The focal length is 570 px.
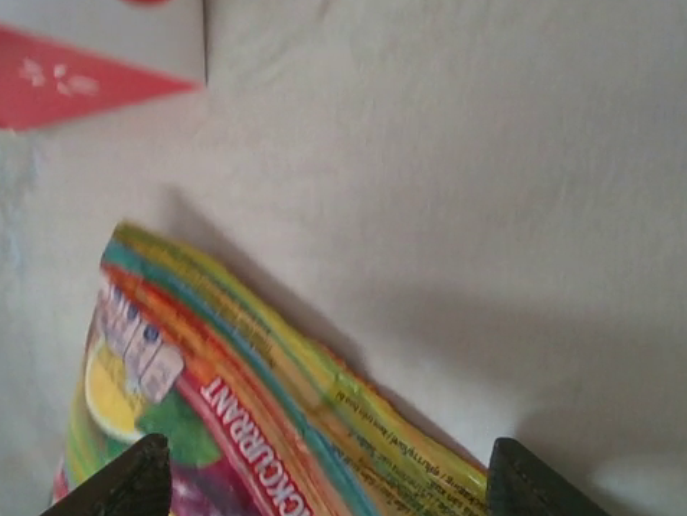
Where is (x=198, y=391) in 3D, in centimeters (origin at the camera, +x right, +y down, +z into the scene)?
(-2.7, 2.5, 10.4)

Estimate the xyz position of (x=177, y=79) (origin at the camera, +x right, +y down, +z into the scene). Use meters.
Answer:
(-0.039, -0.042, 0.133)

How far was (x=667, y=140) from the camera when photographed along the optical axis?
7.8cm

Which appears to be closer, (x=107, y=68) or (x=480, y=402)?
(x=480, y=402)

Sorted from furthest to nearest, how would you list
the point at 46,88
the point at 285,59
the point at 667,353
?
the point at 46,88, the point at 285,59, the point at 667,353

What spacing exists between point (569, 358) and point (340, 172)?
2.15 inches

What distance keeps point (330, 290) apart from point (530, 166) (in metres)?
0.048

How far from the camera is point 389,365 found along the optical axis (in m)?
0.110

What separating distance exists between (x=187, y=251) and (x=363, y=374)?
5.1 centimetres

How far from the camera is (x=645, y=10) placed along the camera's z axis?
78mm

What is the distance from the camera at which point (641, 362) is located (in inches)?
3.21

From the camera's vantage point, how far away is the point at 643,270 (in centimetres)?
8.1

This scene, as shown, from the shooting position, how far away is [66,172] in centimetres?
19.0

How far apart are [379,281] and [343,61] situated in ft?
0.142

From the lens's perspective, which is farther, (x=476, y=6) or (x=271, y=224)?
(x=271, y=224)

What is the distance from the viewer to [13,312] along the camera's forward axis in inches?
9.13

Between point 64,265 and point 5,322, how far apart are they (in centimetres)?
6.8

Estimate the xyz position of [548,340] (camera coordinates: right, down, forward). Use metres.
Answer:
(0.032, 0.013, 0.090)

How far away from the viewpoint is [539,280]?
90 millimetres

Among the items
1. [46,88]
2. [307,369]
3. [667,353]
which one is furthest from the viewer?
[46,88]

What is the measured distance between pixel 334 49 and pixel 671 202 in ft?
0.218

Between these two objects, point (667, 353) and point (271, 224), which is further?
point (271, 224)

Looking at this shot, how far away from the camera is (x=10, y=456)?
251 millimetres
